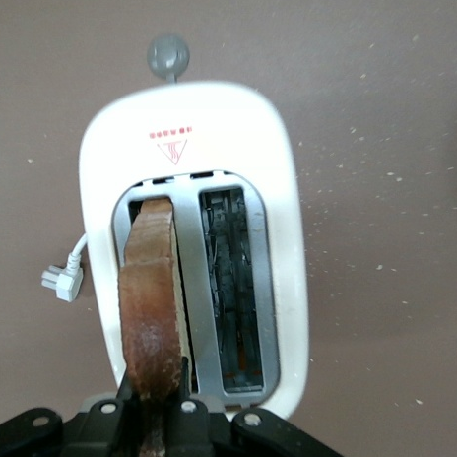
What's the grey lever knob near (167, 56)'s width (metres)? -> About 0.026 metres.
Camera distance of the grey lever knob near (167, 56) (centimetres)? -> It's 22.0 centimetres away.
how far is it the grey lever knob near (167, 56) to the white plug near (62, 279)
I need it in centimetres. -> That's roughly 24.5 centimetres.
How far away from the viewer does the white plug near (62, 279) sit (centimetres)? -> 38.1 centimetres.
